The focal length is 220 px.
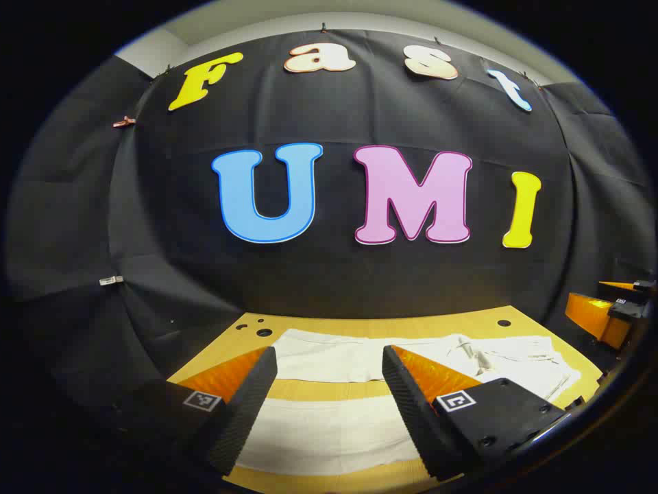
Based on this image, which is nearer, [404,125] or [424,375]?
[424,375]

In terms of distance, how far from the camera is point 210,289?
0.724 meters

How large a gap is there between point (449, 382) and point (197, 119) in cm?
89.0

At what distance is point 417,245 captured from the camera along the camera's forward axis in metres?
0.613

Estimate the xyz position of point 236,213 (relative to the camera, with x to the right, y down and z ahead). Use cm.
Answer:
(-27.8, -11.5, 61.4)

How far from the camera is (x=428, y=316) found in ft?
2.319

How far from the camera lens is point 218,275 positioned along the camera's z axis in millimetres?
697

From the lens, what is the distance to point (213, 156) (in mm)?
566

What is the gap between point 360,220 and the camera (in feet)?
1.990

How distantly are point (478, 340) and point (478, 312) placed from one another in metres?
0.219

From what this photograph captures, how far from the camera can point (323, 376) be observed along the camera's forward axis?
0.439 metres

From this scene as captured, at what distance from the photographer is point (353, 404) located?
0.338 m

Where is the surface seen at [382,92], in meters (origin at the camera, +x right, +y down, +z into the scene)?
(0.159, -0.524, 0.484)

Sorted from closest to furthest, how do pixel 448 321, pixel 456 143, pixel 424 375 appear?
pixel 424 375, pixel 456 143, pixel 448 321

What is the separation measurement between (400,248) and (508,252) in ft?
1.398

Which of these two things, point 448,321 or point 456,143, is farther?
point 448,321

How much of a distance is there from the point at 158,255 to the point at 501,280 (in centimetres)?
129.1

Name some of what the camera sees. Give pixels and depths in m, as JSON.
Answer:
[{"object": "black cloth wall", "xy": [330, 261], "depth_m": 0.654}, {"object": "wooden table", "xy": [371, 326], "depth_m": 0.679}]
